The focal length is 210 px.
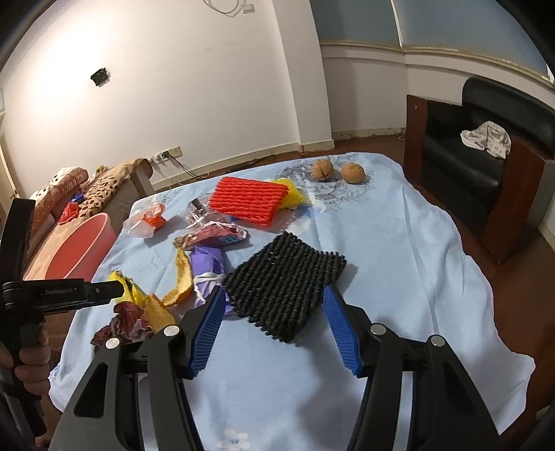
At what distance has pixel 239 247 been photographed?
0.26m

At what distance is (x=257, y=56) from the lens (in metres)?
1.20

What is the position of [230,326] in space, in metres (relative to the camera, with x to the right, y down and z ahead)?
(-0.042, 0.083, 0.180)

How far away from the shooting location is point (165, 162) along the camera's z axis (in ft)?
5.32

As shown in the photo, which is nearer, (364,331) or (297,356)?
(364,331)

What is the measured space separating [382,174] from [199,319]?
1.095ft

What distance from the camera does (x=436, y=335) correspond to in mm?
61

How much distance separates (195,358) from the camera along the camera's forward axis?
0.216 ft

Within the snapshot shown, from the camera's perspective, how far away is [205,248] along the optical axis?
0.788 feet

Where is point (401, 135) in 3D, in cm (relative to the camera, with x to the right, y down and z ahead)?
(134.9, -107.7, 182.7)

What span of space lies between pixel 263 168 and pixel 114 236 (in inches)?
12.78

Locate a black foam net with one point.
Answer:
(284, 284)

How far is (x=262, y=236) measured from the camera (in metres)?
0.27

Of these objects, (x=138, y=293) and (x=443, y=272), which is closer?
(x=443, y=272)

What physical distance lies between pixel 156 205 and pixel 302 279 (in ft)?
0.85

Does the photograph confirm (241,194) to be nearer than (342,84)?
Yes

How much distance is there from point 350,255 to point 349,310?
13.3 cm

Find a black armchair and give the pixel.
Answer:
(479, 153)

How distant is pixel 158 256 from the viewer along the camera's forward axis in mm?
277
